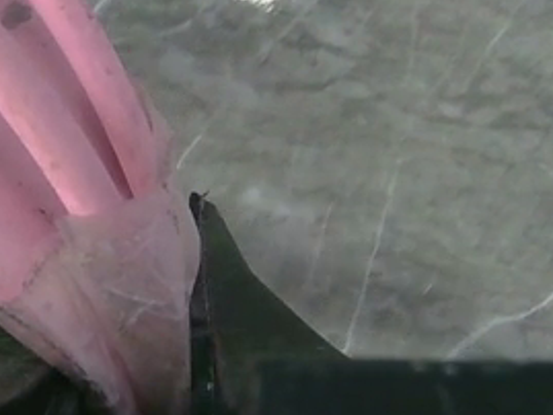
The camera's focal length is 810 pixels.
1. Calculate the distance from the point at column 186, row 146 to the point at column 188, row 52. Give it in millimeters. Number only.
43
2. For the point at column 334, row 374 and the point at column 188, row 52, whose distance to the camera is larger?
point at column 188, row 52
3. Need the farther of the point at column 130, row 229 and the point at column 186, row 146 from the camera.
point at column 186, row 146
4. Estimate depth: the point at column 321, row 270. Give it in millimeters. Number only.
359
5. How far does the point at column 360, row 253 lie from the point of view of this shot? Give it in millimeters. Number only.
356
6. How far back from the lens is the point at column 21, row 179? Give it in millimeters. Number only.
82
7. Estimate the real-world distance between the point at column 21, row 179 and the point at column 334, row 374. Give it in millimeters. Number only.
56
